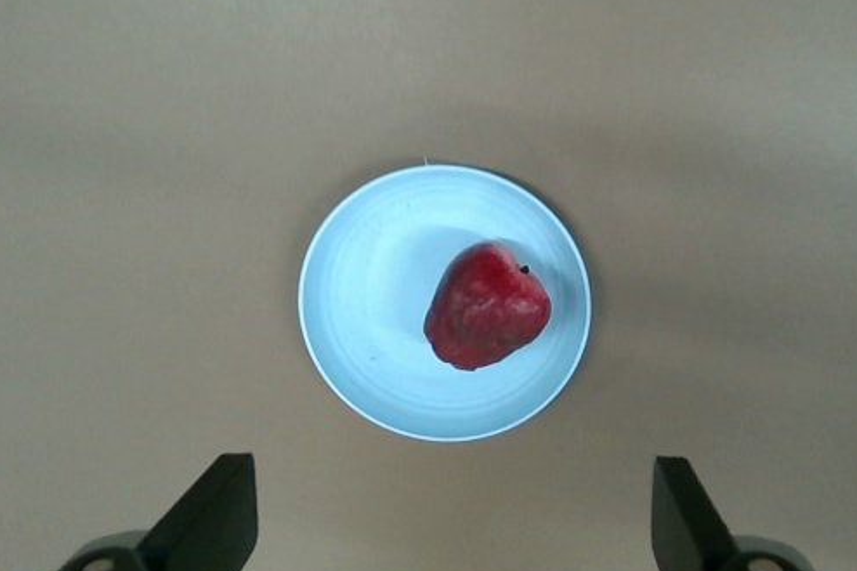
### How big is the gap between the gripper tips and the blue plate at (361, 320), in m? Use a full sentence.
From the end effector fingertips to the blue plate at (361, 320) it is 0.329 meters.

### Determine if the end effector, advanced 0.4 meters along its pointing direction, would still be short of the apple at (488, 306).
no

